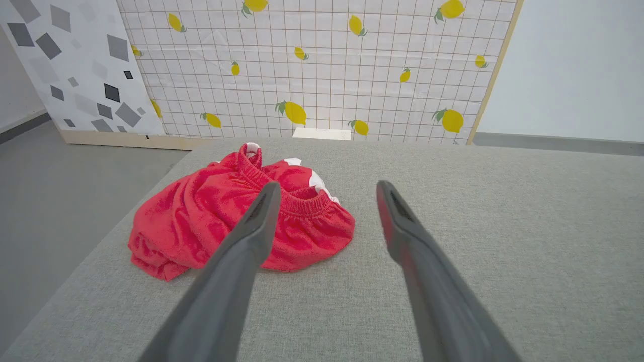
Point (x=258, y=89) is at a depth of 84.2 cm.
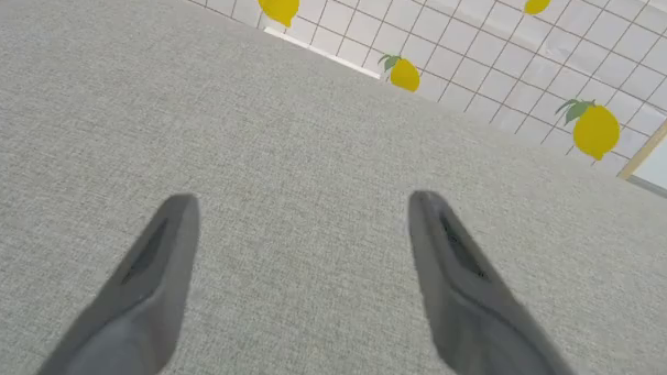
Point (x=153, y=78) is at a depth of 29.8 cm.
